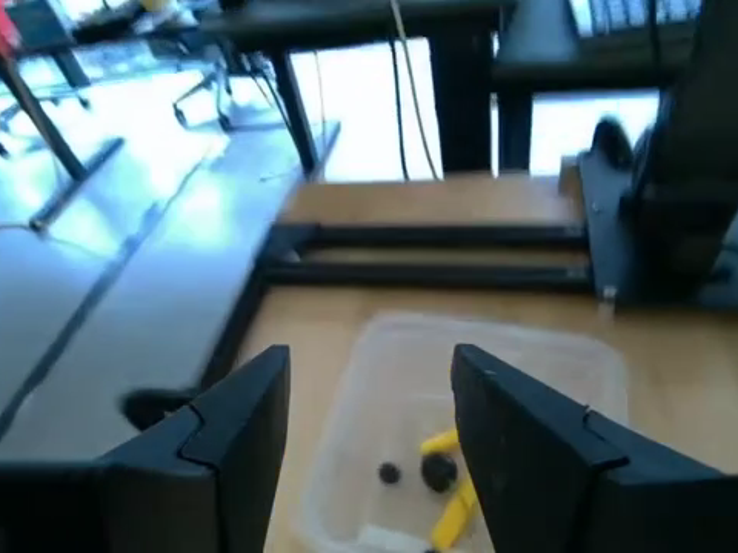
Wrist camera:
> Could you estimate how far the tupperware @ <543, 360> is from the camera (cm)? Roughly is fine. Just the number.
36
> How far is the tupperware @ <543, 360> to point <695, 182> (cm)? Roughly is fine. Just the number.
15
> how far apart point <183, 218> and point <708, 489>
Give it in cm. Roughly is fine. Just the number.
238
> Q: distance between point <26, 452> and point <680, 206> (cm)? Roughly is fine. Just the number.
180
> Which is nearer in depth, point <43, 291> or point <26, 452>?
point <26, 452>
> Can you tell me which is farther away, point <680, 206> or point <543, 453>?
point <680, 206>
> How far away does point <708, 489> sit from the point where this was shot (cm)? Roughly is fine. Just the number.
5
